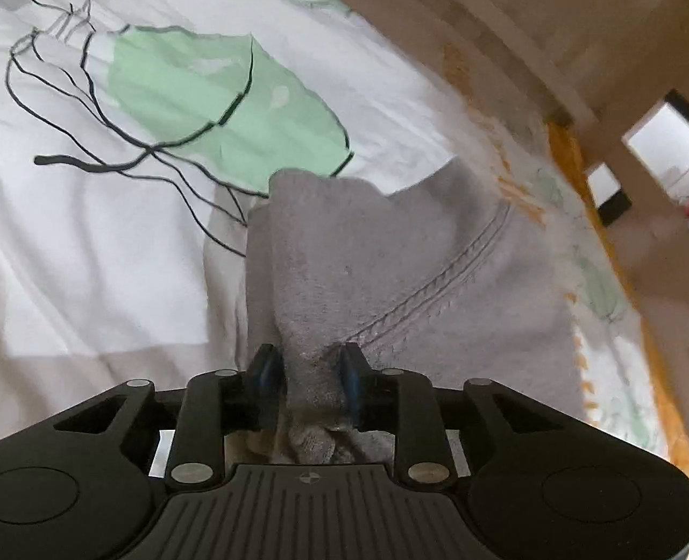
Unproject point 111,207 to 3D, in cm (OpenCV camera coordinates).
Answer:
(-10.4, -3.2, 15.5)

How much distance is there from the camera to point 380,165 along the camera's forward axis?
1.126 ft

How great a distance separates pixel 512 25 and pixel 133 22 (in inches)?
38.54

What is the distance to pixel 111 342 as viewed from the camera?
0.421 ft

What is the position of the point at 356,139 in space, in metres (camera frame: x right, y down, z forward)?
(0.012, -0.128, 0.348)

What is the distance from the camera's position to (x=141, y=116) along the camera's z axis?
198mm

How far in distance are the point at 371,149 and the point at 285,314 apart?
0.811 feet

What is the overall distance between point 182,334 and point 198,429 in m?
0.084

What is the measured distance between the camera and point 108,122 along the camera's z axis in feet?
0.586

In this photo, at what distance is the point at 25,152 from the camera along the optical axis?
132 mm

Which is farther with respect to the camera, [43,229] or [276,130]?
[276,130]

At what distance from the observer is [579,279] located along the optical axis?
543mm

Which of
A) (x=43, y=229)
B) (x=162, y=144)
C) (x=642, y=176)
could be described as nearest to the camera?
(x=43, y=229)

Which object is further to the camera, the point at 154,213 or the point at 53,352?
the point at 154,213

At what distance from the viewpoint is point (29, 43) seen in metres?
0.154

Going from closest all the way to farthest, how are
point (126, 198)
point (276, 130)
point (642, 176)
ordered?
point (126, 198) → point (276, 130) → point (642, 176)

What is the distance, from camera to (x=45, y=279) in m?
0.121

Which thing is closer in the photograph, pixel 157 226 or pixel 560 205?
pixel 157 226

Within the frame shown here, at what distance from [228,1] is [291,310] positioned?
0.383 meters

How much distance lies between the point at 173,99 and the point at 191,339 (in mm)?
166

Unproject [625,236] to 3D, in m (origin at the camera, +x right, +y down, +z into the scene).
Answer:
(0.768, -0.107, 0.883)

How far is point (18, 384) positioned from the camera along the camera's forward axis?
96 millimetres

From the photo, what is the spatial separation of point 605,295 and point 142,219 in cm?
69.8
